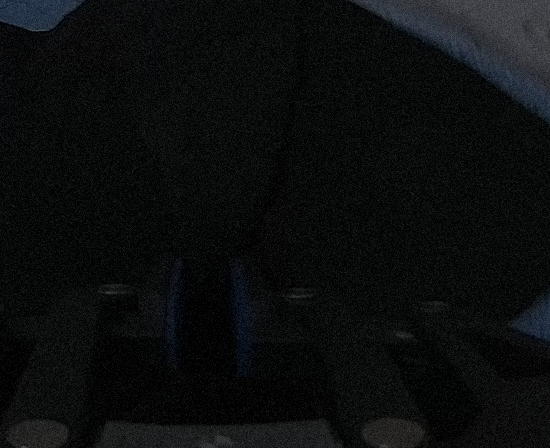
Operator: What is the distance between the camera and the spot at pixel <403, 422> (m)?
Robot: 0.065 metres.
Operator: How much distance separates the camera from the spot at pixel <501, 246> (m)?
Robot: 0.155 metres.
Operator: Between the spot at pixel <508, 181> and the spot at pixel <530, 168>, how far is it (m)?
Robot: 0.009 metres.
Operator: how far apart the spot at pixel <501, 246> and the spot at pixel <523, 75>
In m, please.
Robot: 0.071 metres.
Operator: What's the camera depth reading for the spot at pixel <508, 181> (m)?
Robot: 0.168 metres.
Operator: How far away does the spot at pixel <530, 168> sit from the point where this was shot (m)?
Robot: 0.170 metres.
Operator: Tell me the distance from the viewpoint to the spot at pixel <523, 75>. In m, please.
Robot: 0.192 metres.
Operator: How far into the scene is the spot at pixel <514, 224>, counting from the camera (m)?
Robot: 0.159 metres.
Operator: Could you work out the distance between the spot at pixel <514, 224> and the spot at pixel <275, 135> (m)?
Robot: 0.075 metres.
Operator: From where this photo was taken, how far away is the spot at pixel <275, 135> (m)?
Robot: 0.181 metres.
